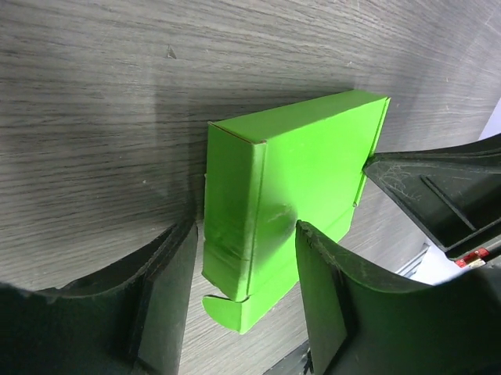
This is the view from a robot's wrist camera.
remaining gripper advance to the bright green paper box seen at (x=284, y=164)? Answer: 7 mm
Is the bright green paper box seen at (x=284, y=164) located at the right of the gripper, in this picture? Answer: yep
